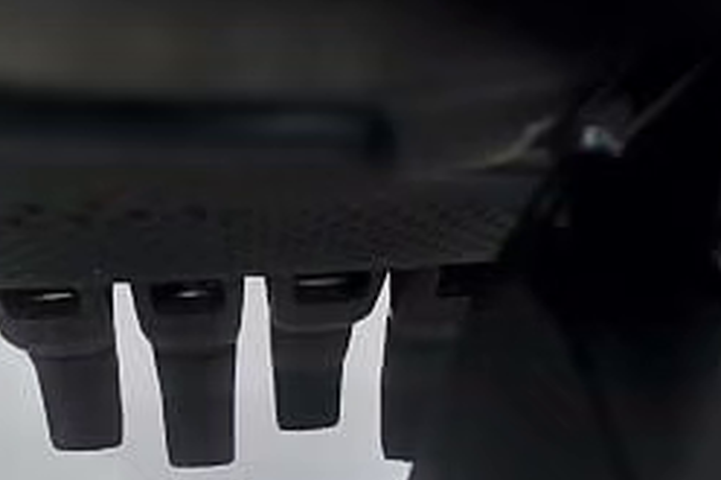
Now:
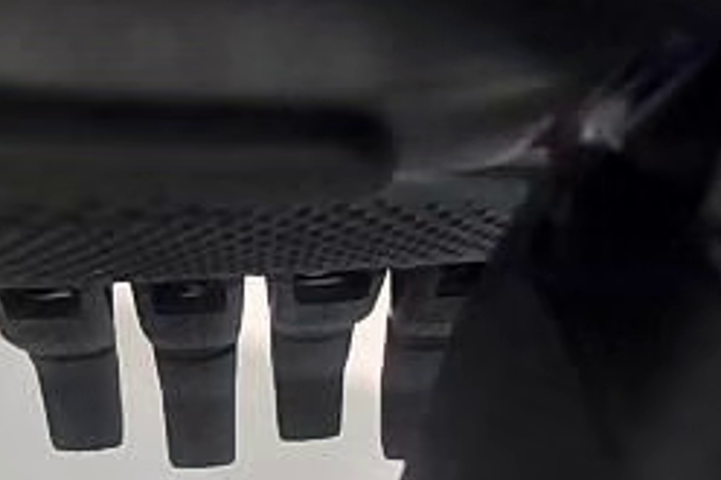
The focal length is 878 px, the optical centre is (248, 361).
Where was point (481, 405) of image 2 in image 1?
on the gripper
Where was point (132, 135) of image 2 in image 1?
on the gripper
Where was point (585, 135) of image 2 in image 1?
on the gripper
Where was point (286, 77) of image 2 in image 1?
on the gripper
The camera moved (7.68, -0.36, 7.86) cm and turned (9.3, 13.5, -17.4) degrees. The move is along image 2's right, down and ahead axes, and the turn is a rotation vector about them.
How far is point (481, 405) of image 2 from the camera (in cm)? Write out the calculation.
Same point in image 1: it moves with the camera, so can't triangulate
Estimated depth: about 6.3 cm
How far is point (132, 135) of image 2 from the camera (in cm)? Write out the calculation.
Same point in image 1: it moves with the camera, so can't triangulate
Estimated depth: about 6.1 cm
